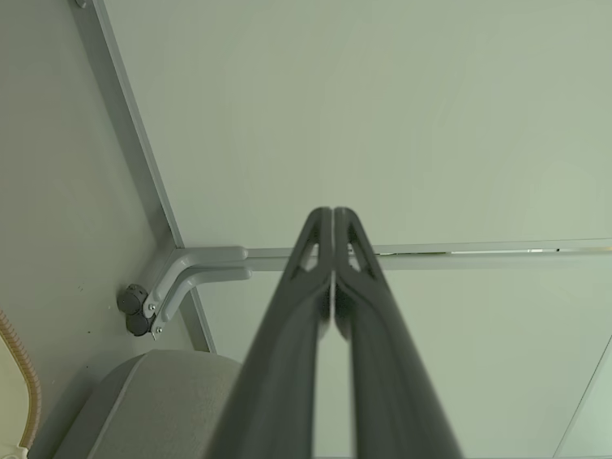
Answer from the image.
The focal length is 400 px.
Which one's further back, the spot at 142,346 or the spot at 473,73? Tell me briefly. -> the spot at 142,346
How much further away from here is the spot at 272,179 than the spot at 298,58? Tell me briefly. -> 167 millimetres farther.
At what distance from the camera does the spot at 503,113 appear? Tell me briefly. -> Roughly 734 millimetres.
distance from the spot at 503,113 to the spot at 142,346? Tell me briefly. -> 946 millimetres
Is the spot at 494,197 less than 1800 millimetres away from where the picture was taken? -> Yes
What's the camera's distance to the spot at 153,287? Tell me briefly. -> It's 914 millimetres away.
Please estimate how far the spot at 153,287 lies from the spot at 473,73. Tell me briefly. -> Somewhere around 800 millimetres.
